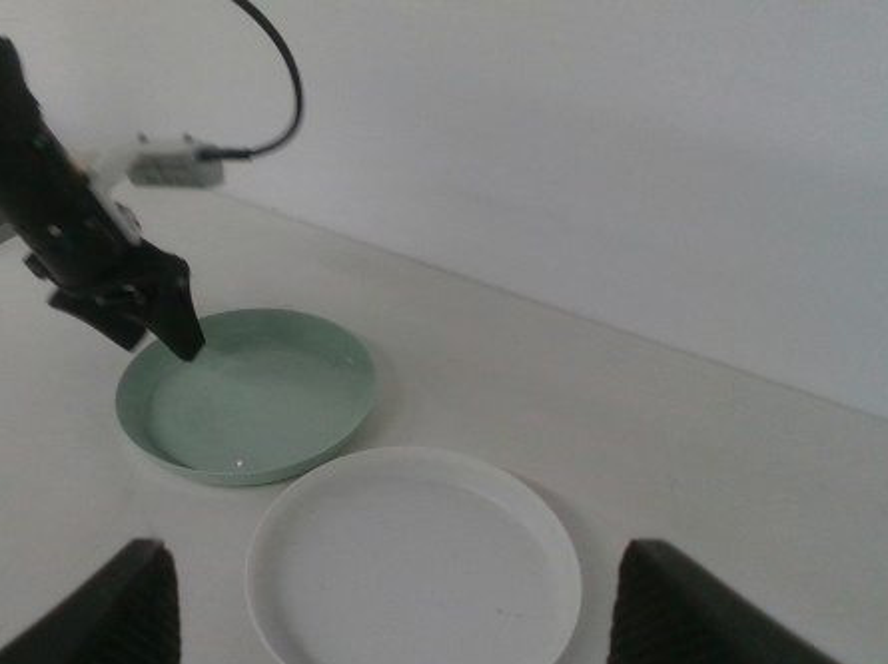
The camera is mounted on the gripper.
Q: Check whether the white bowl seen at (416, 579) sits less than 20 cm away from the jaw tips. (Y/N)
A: N
